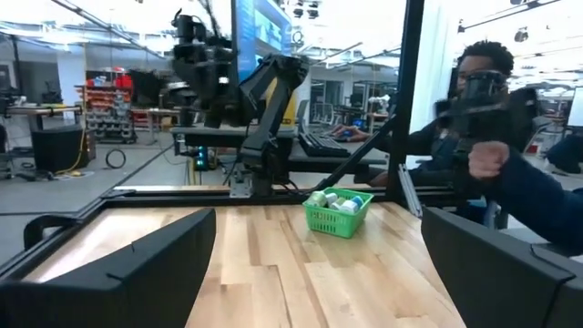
1. Compute the depth of the spot at (199, 25) in camera coordinates. Measure in millimeters.
1036 millimeters
2. Which is the closer of the two, the spot at (150, 25) or the spot at (373, 204)?
the spot at (373, 204)
3. How much farther away does the spot at (386, 244) sit than the spot at (453, 286), in millimeters?
472 millimeters
4. Estimate the distance from the camera to the spot at (540, 70). Measure in millimeters.
4139 millimeters
5. Camera distance of the spot at (291, 241), in millimeters?
559 millimeters
6. How far from the spot at (291, 241) is the spot at (150, 25), in millimeters?
5146 millimeters
